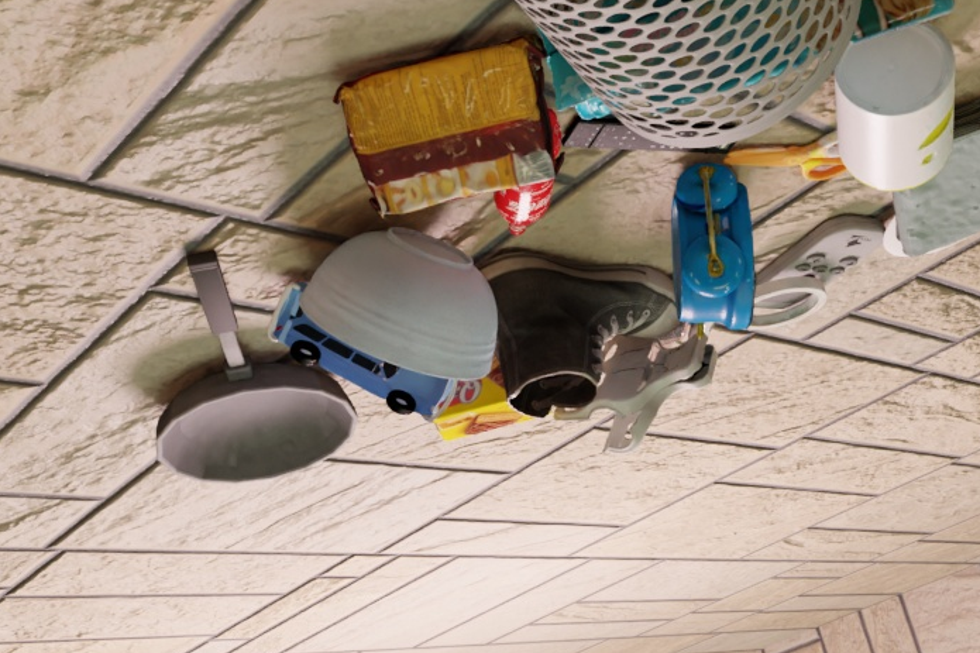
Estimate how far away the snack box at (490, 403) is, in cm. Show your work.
Edge pixels: (438, 432), (506, 391)
Real span parallel to the image plane ≈ 7.2 cm
Span in pixels = √((506 - 438)² + (432 - 391)²) = 79 px
Focal length ≈ 1290 px
Depth = focal length · real span / span in pixels = 1290 · 7.2 / 79 = 117.6 cm
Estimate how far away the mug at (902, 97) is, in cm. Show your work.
Edge pixels: (897, 28), (897, 192)
Real span parallel to the image plane ≈ 11.5 cm
Span in pixels = 192 - 28 = 164 px
Depth = focal length · real span / span in pixels = 1290 · 11.5 / 164 = 90.5 cm
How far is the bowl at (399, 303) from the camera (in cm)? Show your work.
Edge pixels: (306, 283), (493, 360)
Real span parallel to the image plane ≈ 15.0 cm
Span in pixels = √((493 - 306)² + (360 - 283)²) = 202 px
Depth = focal length · real span / span in pixels = 1290 · 15.0 / 202 = 95.8 cm
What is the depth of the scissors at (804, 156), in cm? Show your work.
Edge pixels: (723, 163), (837, 143)
Real span parallel to the image plane ≈ 9.0 cm
Span in pixels = √((837 - 723)² + (163 - 143)²) = 116 px
Depth = focal length · real span / span in pixels = 1290 · 9.0 / 116 = 100.1 cm
